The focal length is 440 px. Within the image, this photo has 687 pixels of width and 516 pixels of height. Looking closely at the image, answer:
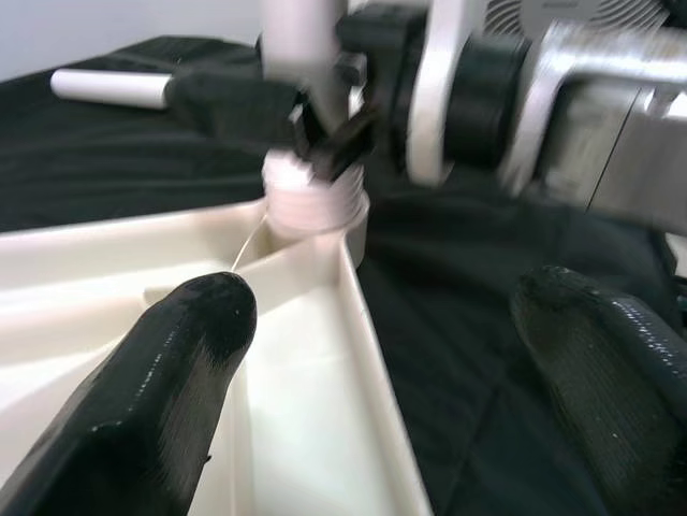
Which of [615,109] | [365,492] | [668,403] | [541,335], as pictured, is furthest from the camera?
[365,492]

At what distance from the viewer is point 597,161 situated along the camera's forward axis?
0.436 ft

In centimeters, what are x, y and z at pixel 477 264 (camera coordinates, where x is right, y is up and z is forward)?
(7.9, -0.6, 26.5)

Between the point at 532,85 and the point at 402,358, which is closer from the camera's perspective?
the point at 532,85

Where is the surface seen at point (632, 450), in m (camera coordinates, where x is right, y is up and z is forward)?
(0.042, -0.029, 0.064)

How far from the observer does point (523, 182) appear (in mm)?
151

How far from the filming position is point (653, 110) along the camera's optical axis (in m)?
0.119

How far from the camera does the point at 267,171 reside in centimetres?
23.7

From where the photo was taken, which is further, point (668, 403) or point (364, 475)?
point (364, 475)

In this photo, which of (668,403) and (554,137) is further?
(554,137)

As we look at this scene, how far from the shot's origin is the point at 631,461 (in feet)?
0.210

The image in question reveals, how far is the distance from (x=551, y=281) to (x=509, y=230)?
21.9 cm

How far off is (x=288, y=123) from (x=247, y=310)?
0.074 metres

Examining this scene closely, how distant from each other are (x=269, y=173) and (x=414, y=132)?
0.106 meters

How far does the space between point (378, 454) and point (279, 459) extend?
0.039m

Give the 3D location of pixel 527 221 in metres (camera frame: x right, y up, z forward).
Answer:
(0.124, 0.023, 0.301)

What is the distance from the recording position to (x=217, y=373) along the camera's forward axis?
7.7cm

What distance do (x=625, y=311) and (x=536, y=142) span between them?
0.083 meters

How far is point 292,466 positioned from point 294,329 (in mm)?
70

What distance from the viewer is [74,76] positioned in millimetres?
452

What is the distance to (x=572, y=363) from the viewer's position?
0.079 meters

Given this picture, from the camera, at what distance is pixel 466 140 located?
14.6cm

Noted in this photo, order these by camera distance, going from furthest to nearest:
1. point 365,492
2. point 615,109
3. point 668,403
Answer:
point 365,492
point 615,109
point 668,403
